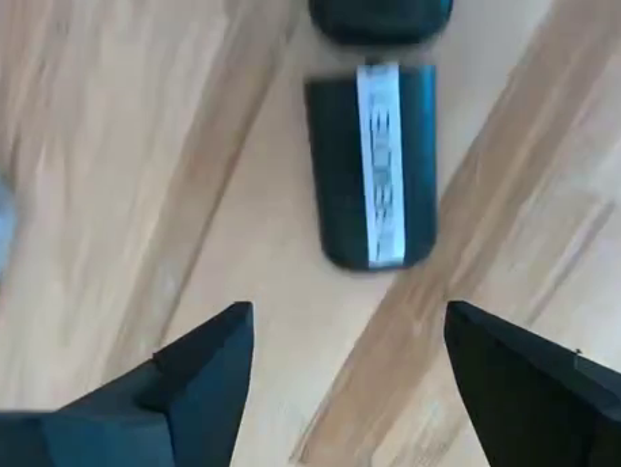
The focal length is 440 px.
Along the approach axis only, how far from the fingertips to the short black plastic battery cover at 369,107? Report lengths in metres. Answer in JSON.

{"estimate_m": 0.039}

